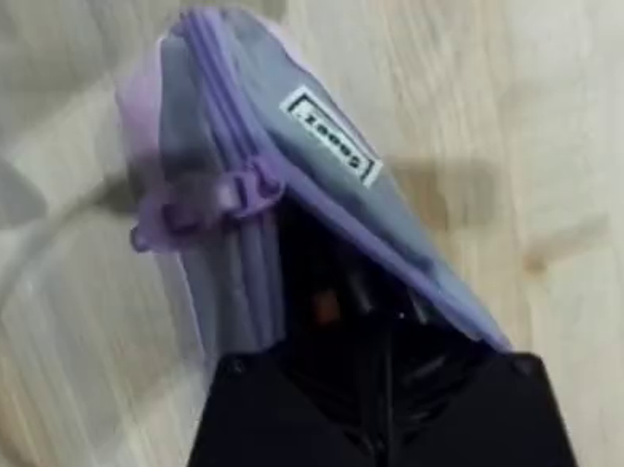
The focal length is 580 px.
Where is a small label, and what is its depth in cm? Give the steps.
Position in the image: (302, 105)
Edges: (290, 94), (377, 174)
Size in the image = √((377 − 290)² + (174 − 94)²) = 118 px
Physical size ≈ 3.7 cm
Distance = focal length × physical size ÷ size in the image = 580 × 3.7 ÷ 118 = 18.2 cm
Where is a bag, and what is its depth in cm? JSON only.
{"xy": [243, 137], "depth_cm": 18.0}
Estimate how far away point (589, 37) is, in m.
0.262
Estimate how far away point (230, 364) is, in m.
0.164
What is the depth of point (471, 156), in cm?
26.2
